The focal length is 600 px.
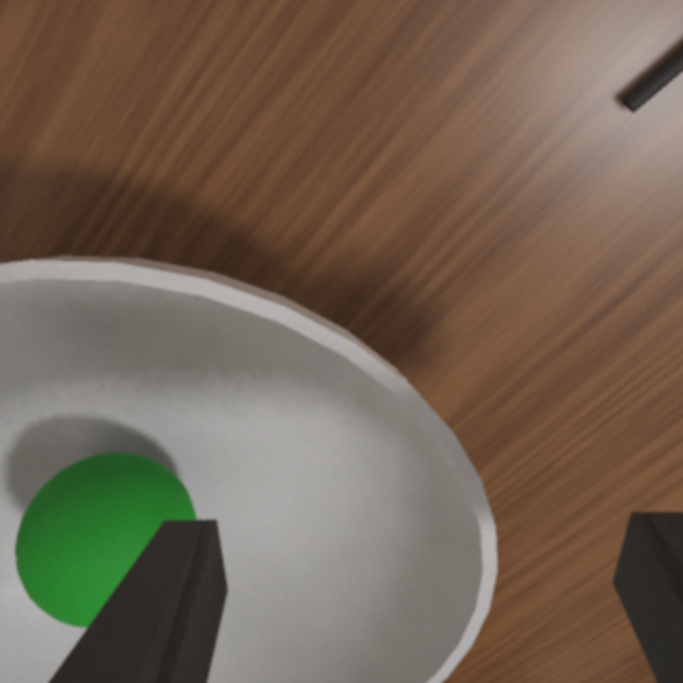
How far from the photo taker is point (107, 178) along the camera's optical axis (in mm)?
131

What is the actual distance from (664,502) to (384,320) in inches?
4.14

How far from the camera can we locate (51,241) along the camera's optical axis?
0.138m

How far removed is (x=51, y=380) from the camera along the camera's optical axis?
0.152m

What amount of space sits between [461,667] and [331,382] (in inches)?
5.45

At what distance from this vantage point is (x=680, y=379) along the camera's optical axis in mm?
154

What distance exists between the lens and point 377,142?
0.125 metres

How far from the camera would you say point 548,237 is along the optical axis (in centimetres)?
13.5

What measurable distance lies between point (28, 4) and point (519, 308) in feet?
0.391

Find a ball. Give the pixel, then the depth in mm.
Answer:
[92,530], 132 mm

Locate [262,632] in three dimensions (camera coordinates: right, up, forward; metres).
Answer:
(-0.023, -0.085, 0.181)

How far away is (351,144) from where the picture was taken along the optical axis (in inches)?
4.94

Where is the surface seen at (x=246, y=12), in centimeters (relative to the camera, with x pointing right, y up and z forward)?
(-1.8, 6.2, 11.4)

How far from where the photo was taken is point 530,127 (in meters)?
0.123

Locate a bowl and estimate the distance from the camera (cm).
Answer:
[254,451], 16.3 cm
